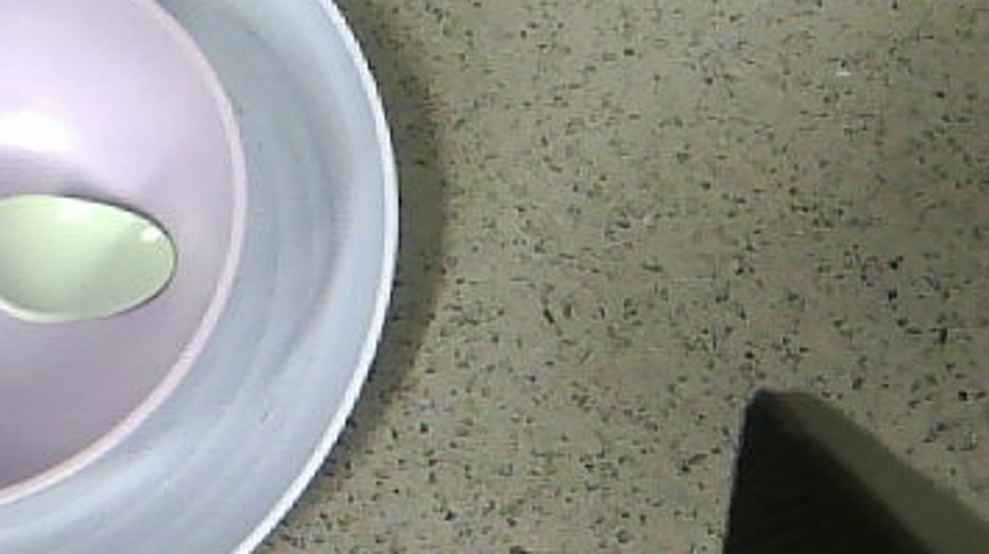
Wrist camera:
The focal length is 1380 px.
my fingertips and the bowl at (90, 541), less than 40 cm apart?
yes
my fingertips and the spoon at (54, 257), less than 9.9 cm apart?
no
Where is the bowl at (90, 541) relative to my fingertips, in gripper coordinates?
left: 6.0 cm, down: 12.9 cm and forward: 16.0 cm
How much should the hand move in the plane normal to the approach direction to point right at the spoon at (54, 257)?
left: 7.1 cm and down: 7.6 cm
